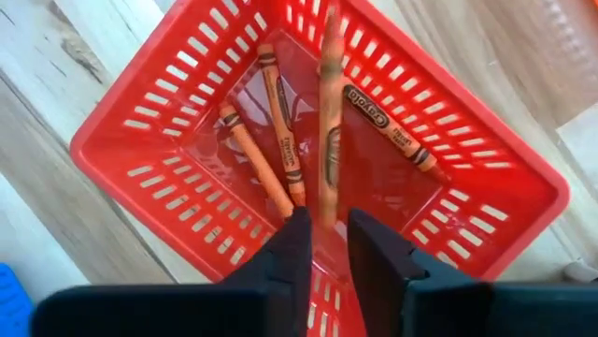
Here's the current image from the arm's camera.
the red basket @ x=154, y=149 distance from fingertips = 9cm
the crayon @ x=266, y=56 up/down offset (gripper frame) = 5cm up
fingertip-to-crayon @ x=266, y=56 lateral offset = 3cm to the left
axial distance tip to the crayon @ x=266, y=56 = 7cm
